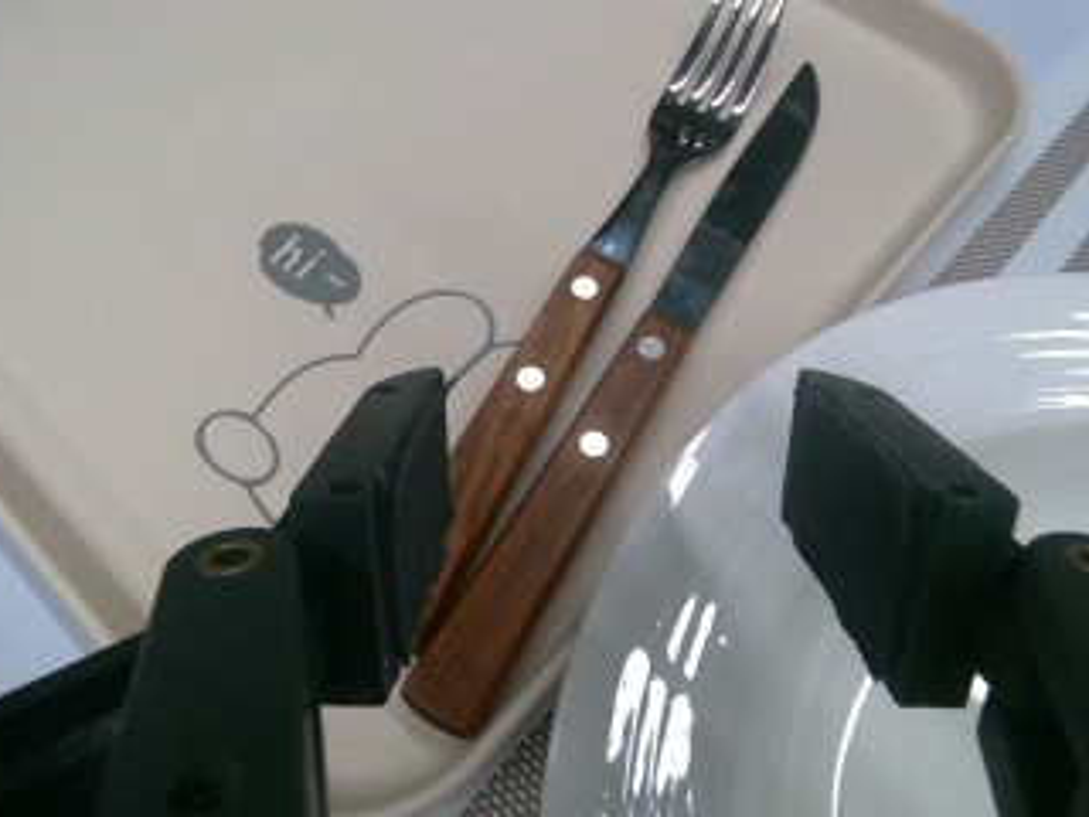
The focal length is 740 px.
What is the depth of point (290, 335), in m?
0.179
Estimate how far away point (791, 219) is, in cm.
19.4
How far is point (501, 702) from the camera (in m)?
0.138
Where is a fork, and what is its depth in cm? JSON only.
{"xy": [702, 103], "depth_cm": 21.0}
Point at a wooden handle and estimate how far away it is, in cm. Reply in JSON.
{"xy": [454, 689], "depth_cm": 13.5}
